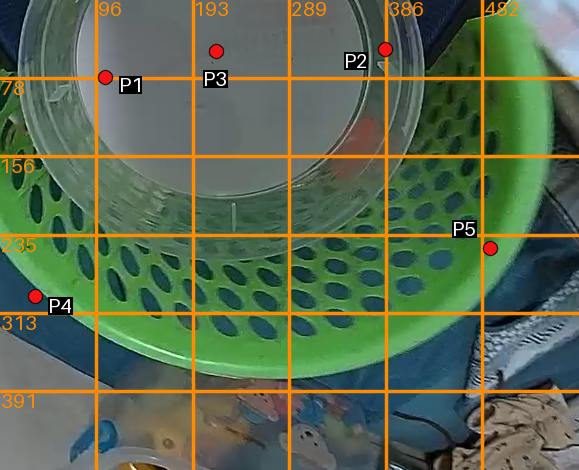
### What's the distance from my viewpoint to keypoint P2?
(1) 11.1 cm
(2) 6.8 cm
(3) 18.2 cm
1

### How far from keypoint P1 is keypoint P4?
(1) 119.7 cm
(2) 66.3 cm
2

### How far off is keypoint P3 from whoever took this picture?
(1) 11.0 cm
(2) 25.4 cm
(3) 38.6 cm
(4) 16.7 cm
1

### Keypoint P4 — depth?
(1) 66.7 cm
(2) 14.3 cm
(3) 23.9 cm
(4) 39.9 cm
1

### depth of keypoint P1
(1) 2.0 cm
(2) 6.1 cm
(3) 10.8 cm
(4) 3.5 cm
3

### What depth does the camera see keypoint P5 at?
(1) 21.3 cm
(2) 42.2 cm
1

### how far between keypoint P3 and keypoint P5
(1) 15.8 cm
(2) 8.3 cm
1

